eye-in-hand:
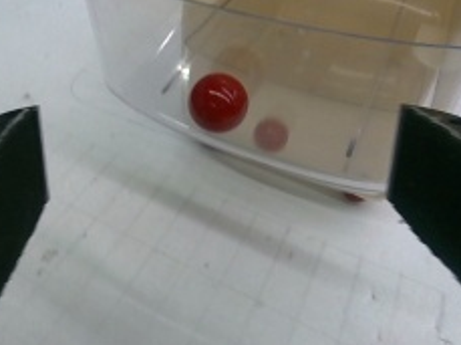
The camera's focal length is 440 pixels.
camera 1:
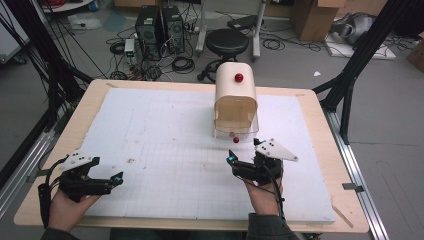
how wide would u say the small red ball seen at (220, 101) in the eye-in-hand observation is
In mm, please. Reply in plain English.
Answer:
Side to side, the width of the small red ball seen at (220, 101) in the eye-in-hand observation is about 16 millimeters.
